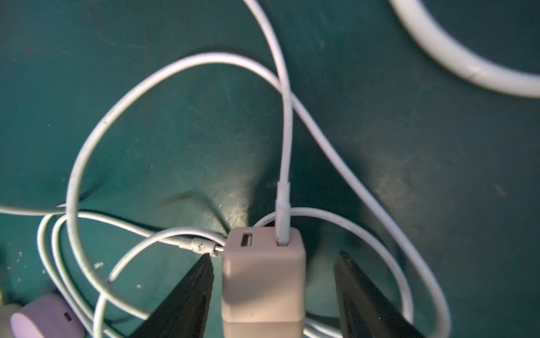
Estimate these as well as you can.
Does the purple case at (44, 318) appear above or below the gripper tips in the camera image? below
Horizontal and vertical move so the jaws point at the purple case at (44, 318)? 20.6cm to the left and 10.7cm down
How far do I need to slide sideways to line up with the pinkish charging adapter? 0.8cm to the left
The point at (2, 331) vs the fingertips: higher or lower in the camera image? lower
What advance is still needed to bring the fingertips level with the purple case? 2.8cm
